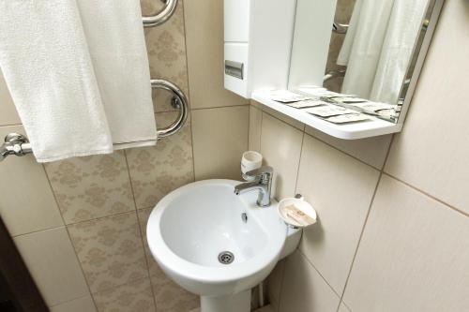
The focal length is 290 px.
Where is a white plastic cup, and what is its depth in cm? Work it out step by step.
Position in the image: (250, 163)
Opposite edges: (244, 178), (255, 152)
Apparent span = sqrt((255 - 244)^2 + (178 - 152)^2) = 28 px
Actual span: about 8.8 cm
Distance from the camera = focal length * actual span / apparent span = 290 * 8.8 / 28 = 91.1 cm
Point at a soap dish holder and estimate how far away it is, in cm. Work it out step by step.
Position in the image: (299, 206)
Opposite edges: (279, 204), (316, 218)
Apparent span = sqrt((316 - 279)^2 + (218 - 204)^2) = 40 px
Actual span: about 10.6 cm
Distance from the camera = focal length * actual span / apparent span = 290 * 10.6 / 40 = 76.8 cm
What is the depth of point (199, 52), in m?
0.823
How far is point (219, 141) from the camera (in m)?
0.970
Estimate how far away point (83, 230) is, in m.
0.912
